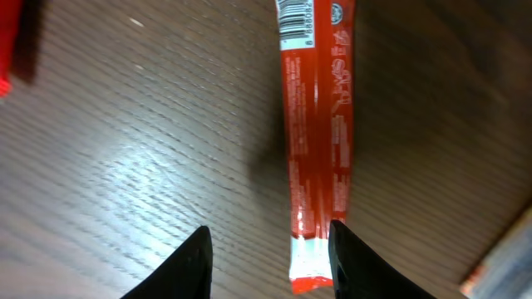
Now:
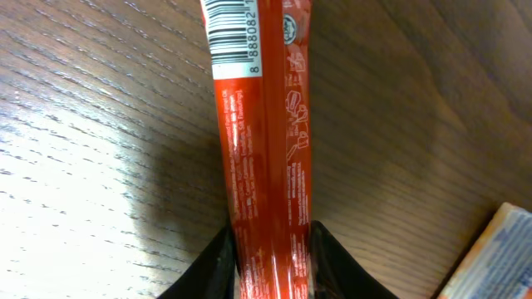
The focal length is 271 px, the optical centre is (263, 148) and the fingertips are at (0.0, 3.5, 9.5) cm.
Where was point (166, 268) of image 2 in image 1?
[237, 192]
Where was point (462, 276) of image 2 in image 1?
[507, 248]
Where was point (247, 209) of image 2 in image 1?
[299, 147]
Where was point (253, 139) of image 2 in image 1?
[306, 94]
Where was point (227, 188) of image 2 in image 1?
[286, 130]
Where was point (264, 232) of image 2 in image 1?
[312, 166]
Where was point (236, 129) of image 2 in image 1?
[294, 86]
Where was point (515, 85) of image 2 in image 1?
out of view
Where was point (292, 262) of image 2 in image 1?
[333, 198]
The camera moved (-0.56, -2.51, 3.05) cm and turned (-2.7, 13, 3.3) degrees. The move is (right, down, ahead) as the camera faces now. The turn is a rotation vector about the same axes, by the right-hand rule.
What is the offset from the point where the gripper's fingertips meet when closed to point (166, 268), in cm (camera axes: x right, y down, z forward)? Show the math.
Same point in image 1: (237, 192)
Lens distortion: small
Without the rotation = (237, 192) rotated by (2.7, -13, -3.3) degrees = (175, 184)
Disparity in y = 184 - 268 = -84 px
Pixels from centre = 184 - 148 = 36 px
Depth = (focal length * move down - pixels from centre * move ahead) / disparity = (271 * (-2.51) - 36 * 3.05) / (-84) = (-680.21 - 109.8) / (-84) = -790.01 / (-84) = 9.4 cm
Right of the camera = (x - centre x) * depth / focal length = (166 - 263) * 9.4 / 271 = -3.4 cm
Down from the camera = (y - centre y) * depth / focal length = (268 - 148) * 9.4 / 271 = 4.2 cm
Offset = (right, down, depth) - fingertips = (-3.4, 4.2, 9.4) - (0.0, 3.5, 9.5) = (-3.4, 0.7, -0.1) cm
Is that point where the fingertips would close? maybe
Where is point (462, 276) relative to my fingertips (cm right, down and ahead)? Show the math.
Same point in image 1: (507, 248)
Lens distortion: small
Without the rotation = (507, 248) rotated by (2.7, -13, -3.3) degrees = (415, 210)
Disparity in y = 210 - 276 = -66 px
Pixels from centre = 210 - 148 = 62 px
Depth = (focal length * move down - pixels from centre * move ahead) / disparity = (271 * (-2.51) - 62 * 3.05) / (-66) = (-680.21 - 189.1) / (-66) = -869.31 / (-66) = 13.2 cm
Right of the camera = (x - centre x) * depth / focal length = (462 - 263) * 13.2 / 271 = 9.7 cm
Down from the camera = (y - centre y) * depth / focal length = (276 - 148) * 13.2 / 271 = 6.2 cm
Offset = (right, down, depth) - fingertips = (9.7, 6.2, 13.2) - (0.0, 3.5, 9.5) = (9.7, 2.7, 3.7) cm
Is that point where the fingertips would close? no
